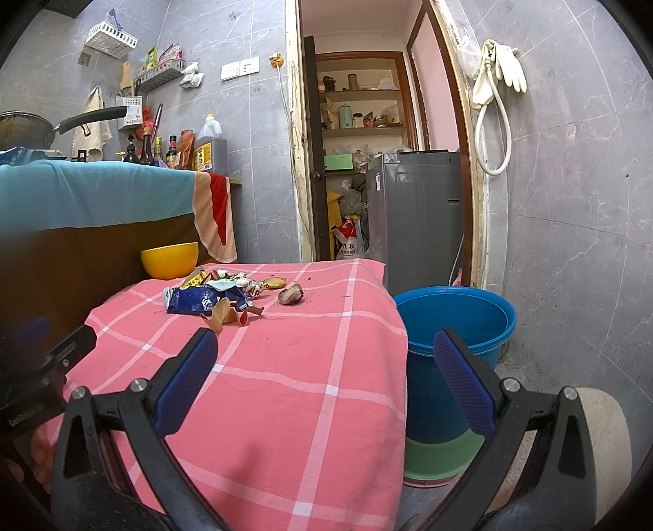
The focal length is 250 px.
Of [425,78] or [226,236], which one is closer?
[226,236]

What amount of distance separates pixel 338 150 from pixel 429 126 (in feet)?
2.66

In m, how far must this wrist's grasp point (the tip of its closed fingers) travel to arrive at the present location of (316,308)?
0.17

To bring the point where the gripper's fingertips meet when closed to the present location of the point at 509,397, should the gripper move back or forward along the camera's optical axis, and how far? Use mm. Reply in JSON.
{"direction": "back", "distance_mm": 79}

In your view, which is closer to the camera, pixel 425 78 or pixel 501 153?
pixel 501 153

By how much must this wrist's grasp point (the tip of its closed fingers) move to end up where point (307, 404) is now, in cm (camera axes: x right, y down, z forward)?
(-1.2, 7.0, 3.4)

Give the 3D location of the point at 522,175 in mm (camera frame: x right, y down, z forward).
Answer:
(725, -304, 655)

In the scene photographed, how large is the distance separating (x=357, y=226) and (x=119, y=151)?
1.57m

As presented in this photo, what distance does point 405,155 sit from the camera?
1140 millimetres

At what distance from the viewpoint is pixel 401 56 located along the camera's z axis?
1.65m

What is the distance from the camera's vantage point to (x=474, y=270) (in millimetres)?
905

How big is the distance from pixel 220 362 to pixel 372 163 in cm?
137.4

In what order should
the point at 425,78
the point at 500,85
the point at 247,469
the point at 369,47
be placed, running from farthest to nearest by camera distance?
1. the point at 369,47
2. the point at 425,78
3. the point at 500,85
4. the point at 247,469

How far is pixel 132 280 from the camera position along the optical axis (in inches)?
16.31

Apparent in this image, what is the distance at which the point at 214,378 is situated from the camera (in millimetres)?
180

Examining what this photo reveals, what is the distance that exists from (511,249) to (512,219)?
0.12 meters

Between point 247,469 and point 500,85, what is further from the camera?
point 500,85

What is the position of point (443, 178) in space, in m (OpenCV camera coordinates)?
(0.633, -0.427, 1.157)

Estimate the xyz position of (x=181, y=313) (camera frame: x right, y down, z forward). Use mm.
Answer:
(-182, 69, 283)

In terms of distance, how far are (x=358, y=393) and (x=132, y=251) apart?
0.49 metres

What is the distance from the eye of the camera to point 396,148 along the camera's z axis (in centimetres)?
200.9

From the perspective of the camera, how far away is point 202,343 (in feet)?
0.31

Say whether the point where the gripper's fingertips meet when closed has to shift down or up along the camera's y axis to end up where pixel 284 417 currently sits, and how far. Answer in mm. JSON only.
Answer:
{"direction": "down", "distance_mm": 75}

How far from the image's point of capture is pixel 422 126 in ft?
5.67

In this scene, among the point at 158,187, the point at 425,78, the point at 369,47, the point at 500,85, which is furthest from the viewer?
the point at 369,47

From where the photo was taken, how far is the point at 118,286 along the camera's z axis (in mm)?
370

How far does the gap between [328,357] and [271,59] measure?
105.0cm
